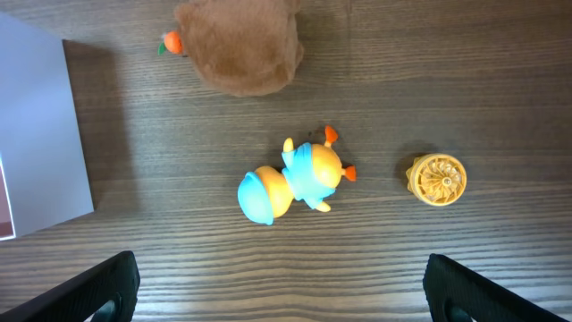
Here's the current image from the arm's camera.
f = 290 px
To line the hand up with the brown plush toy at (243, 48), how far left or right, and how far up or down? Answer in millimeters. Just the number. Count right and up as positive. [-31, 57]
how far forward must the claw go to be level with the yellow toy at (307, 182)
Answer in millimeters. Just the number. 161
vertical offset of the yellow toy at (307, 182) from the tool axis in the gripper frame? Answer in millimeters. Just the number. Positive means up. -57
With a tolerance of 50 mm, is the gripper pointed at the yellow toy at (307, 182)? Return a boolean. False
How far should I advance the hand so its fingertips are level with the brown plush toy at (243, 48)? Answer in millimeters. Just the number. 159
